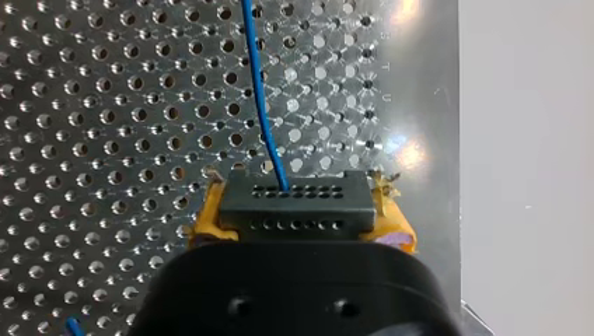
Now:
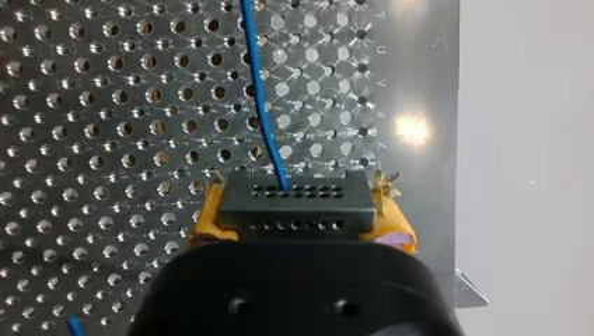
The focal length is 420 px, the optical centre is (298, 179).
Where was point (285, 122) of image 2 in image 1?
[295, 136]
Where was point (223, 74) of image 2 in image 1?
[237, 92]
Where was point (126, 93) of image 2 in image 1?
[145, 111]
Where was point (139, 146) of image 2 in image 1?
[157, 161]
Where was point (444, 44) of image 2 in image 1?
[445, 61]
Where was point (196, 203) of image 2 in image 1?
hidden
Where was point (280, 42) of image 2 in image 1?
[291, 62]
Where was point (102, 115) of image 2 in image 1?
[122, 132]
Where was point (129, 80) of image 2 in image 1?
[148, 99]
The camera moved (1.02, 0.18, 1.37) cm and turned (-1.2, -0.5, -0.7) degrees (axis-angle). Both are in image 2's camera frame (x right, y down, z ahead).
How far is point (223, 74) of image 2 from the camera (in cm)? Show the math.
Match in image 1: (237, 92)
Lens distortion: small
Corrected for the turn = (237, 92) rotated by (1.2, 0.5, 0.7) degrees = (242, 82)
Parallax in x = 242 - 223 = 19 px
Pixels from centre = 242 - 298 = -56 px
Depth = (focal length * move right - pixels from centre * move ahead) / parallax = (420 * 1.02 - (-56) * 1.37) / 19 = (428.4 - (-76.72)) / 19 = 505.12 / 19 = 26.6 cm
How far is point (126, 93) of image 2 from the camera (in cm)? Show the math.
Match in image 1: (145, 111)
Lens distortion: small
Corrected for the turn = (145, 111) rotated by (1.2, 0.5, 0.7) degrees = (149, 100)
Parallax in x = 149 - 126 = 23 px
Pixels from centre = 149 - 298 = -149 px
Depth = (focal length * move right - pixels from centre * move ahead) / parallax = (420 * 1.02 - (-149) * 1.37) / 23 = (428.4 - (-204.13)) / 23 = 632.53 / 23 = 27.5 cm
